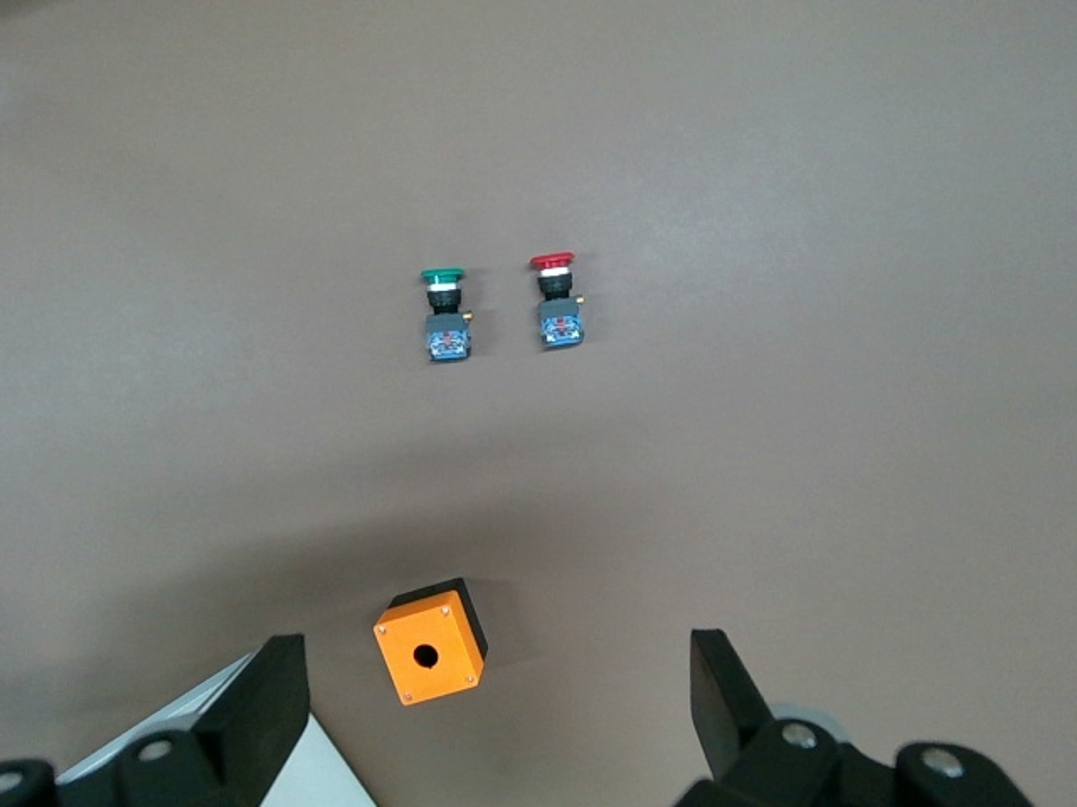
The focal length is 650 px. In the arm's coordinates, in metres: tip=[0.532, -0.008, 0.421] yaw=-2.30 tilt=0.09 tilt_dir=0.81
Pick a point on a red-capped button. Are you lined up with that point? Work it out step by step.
Red-capped button: at (559, 259)
Where the gripper would land: (570, 418)
Gap right in the picture ≈ -0.008 m
Gap up in the picture ≈ 0.138 m
Picture right, in the arm's axes = (cos(yaw), sin(yaw)) = (cos(-2.30), sin(-2.30)) = (-0.666, -0.746)
Picture up, in the arm's axes = (-sin(yaw), cos(yaw)) = (0.746, -0.666)
Move = gap right × picture right + gap up × picture up = -0.008 × (-0.666, -0.746) + 0.138 × (0.746, -0.666) = (0.108, -0.086) m
Goal = tip + move = (0.532, -0.008) + (0.108, -0.086) = (0.640, -0.094) m
Distance to move = √(0.108² + (-0.086)²) = 0.138 m
Lined up (within 0.02 m)? 0.138 ≥ 0.02, so no
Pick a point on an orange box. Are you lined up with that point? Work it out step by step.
Orange box: at (428, 634)
Where the gripper would land: (570, 418)
Gap right in the picture ≈ -0.121 m
Gap up in the picture ≈ -0.180 m
Picture right, in the arm's axes = (cos(yaw), sin(yaw)) = (cos(-2.30), sin(-2.30)) = (-0.666, -0.746)
Picture up, in the arm's axes = (-sin(yaw), cos(yaw)) = (0.746, -0.666)
Move = gap right × picture right + gap up × picture up = -0.121 × (-0.666, -0.746) + (-0.180) × (0.746, -0.666) = (-0.054, 0.210) m
Goal = tip + move = (0.532, -0.008) + (-0.054, 0.210) = (0.478, 0.202) m
Distance to move = √((-0.054)² + 0.210²) = 0.217 m
Lined up (within 0.02 m)? 0.217 ≥ 0.02, so no
